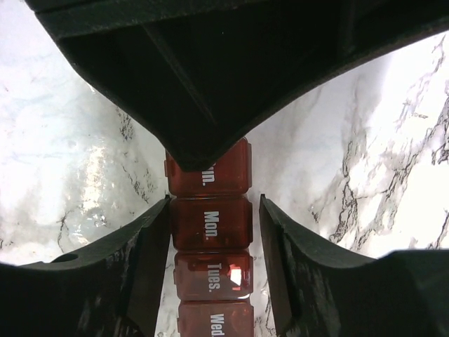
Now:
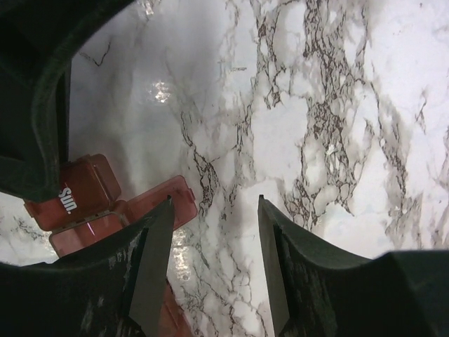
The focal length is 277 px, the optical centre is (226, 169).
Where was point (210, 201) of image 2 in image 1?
[340, 237]
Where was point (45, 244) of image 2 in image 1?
hidden
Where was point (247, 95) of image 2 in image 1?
[417, 144]
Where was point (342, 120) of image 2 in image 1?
out of view
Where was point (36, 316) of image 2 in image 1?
on the gripper
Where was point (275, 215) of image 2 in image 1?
on the gripper
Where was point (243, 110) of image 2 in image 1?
[408, 158]
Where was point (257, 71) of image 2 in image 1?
[437, 124]
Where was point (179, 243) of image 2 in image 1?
hidden
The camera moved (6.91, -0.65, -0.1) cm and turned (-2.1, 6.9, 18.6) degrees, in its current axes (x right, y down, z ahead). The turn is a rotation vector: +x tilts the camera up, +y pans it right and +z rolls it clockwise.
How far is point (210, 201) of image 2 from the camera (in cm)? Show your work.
Match in image 1: (340, 237)
Lens distortion: small
With the camera's turn undone = (340, 237) rotated by (2.1, -6.9, -18.6) degrees = (316, 191)
Disparity in x = 316 - 210 = 106 px
Pixels from centre = 316 - 226 = 90 px
Depth = (focal length * move right - pixels from centre * move ahead) / disparity = (277 * 6.91 - 90 * (-0.1)) / 106 = (1914.07 - (-9)) / 106 = 1923.07 / 106 = 18.1 cm
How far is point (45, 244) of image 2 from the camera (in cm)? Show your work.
Match in image 1: hidden, so can't triangulate
Estimated depth: about 15.6 cm
